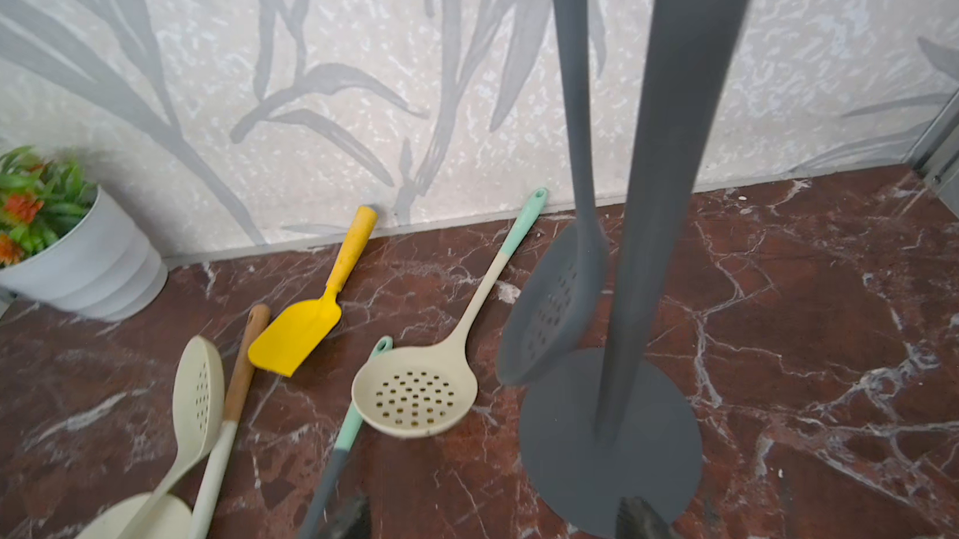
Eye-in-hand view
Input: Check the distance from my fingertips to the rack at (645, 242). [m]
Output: 0.094
